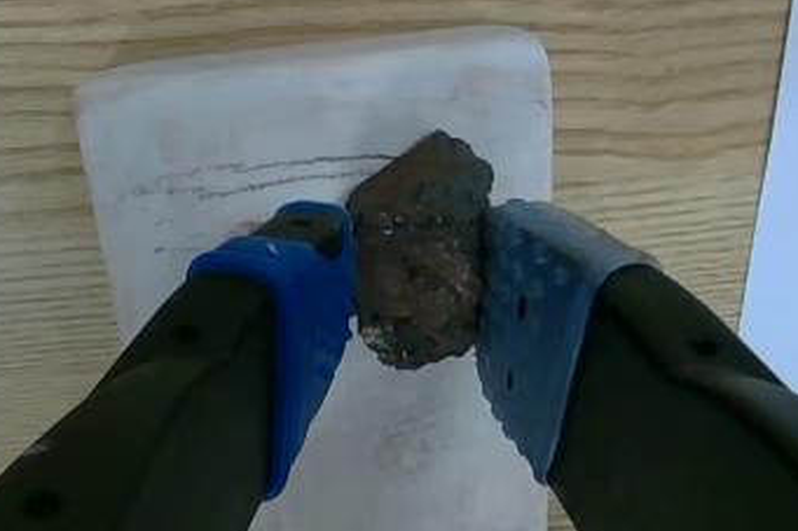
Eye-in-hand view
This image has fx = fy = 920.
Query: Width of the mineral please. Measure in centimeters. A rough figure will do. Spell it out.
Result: Two centimetres.
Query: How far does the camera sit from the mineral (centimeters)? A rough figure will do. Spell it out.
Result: Fourteen centimetres.
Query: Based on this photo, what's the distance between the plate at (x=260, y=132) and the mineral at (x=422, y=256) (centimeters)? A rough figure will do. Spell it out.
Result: Three centimetres.
